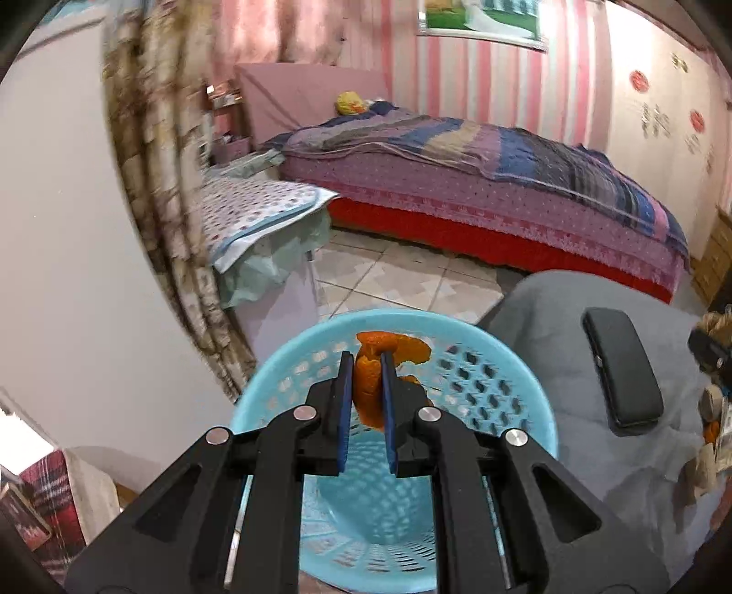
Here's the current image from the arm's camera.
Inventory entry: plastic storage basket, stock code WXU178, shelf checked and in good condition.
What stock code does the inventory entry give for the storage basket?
WXU178

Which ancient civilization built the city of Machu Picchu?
Machu Picchu was built by the Inca.

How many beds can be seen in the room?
One bed.

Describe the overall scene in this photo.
A dark gripper is holding an irregular orange object over a light blue plastic basket with holes. Behind it is a bedroom with a striped blanket on the bed, pink striped walls and a tiled floor. A dark case-like object rests on a grey cloth to the right.

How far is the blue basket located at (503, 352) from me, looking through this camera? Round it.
24 cm.

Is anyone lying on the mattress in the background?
No, nobody is lying there.

